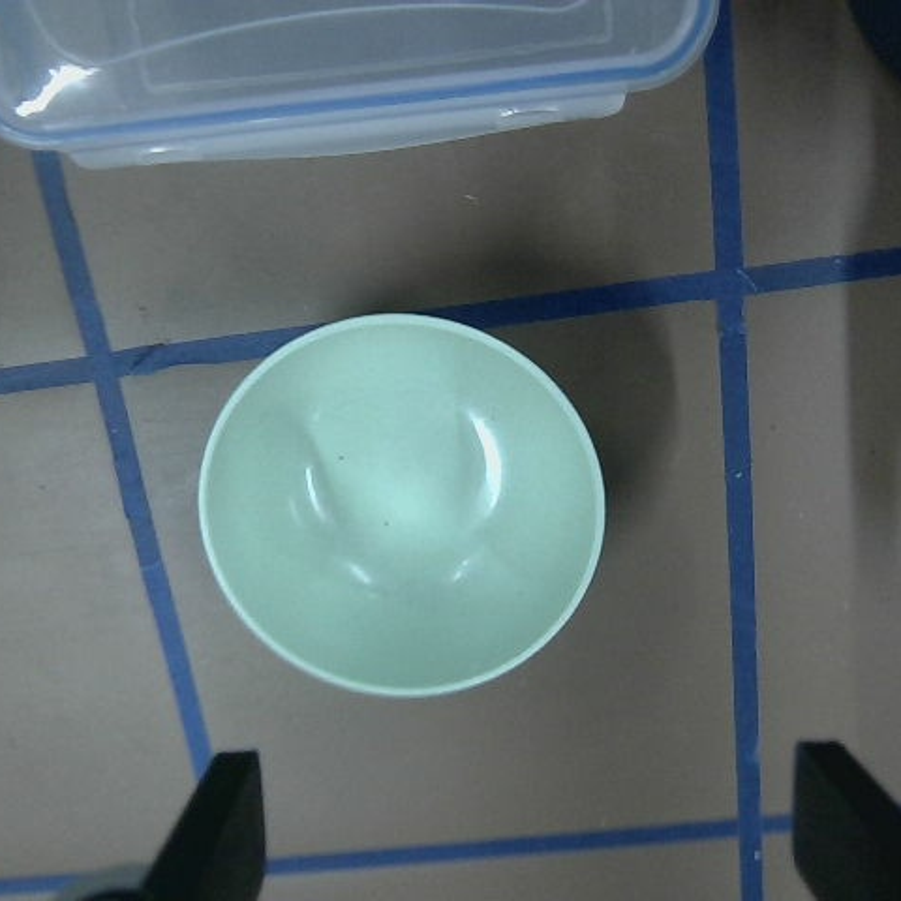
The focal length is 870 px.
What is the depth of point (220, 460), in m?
0.290
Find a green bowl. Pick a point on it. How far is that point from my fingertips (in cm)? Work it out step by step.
Where the fingertips would meet: at (522, 764), depth ≈ 16.0 cm
Green bowl: at (402, 487), depth ≈ 33.9 cm
Ahead = object depth - fingertip depth = 33.9 - 16.0 = 17.9 cm
Right of the fingertips ≈ -3.3 cm
Down from the fingertips ≈ -4.3 cm
Total distance = sqrt(ahead^2 + right^2 + down^2) = sqrt(17.9^2 + (-3.3)^2 + (-4.3)^2) = 18.7 cm
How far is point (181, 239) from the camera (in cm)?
31.8
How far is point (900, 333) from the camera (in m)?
0.318
